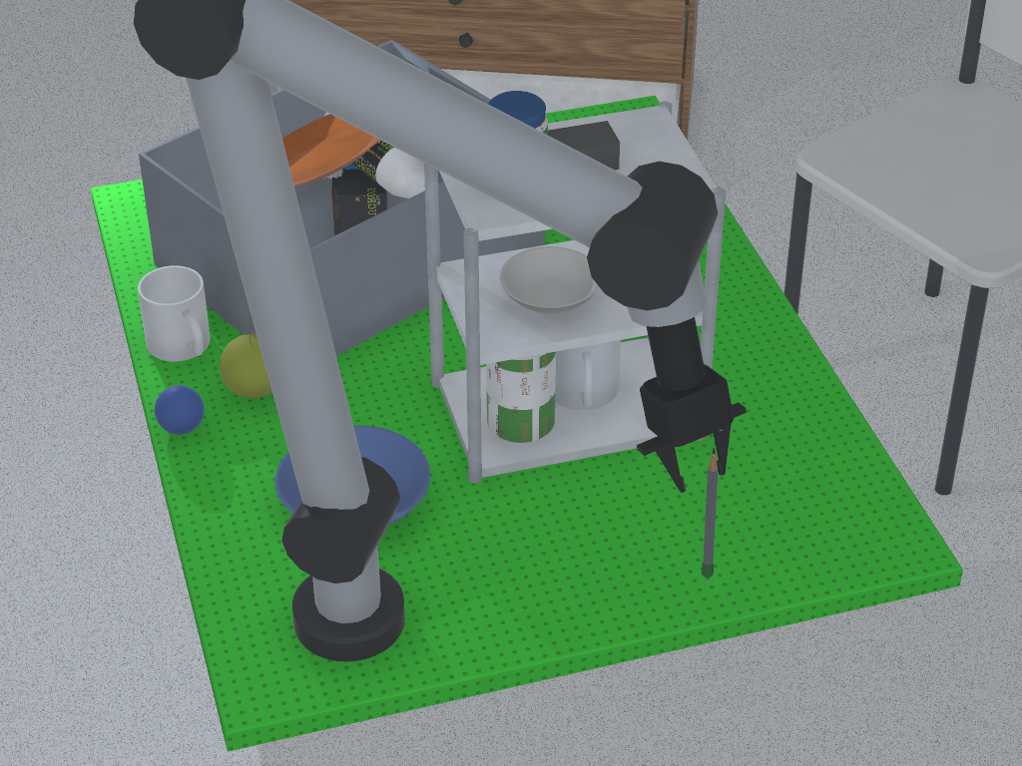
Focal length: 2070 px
Input: the depth at the ball near (x=179, y=409) (m)?
Output: 2.34 metres
Input: Need to know how much deeper the mug near (x=174, y=313) is than the pencil near (x=710, y=518). (in m)
Output: 0.56 metres
Input: distance the spot at pixel (x=376, y=408) and the pencil near (x=710, y=518)
(in m)
Output: 0.64 metres
Input: The spot at pixel (x=838, y=309) or the spot at pixel (x=376, y=408), farther from camera?
Output: the spot at pixel (x=838, y=309)
Input: Could you estimate how far the spot at pixel (x=466, y=260) is from the camera (m)?
Output: 2.12 metres
